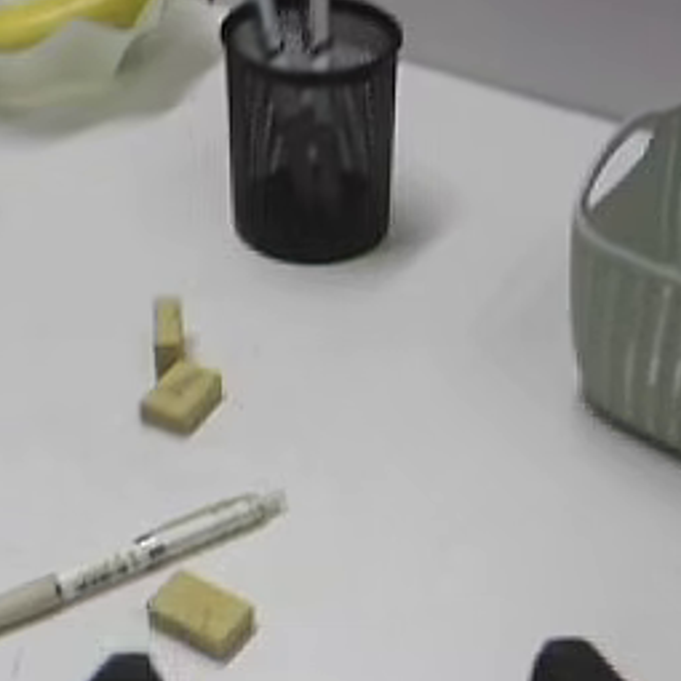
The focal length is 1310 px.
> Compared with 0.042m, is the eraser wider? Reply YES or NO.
NO
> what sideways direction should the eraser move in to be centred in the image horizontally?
right
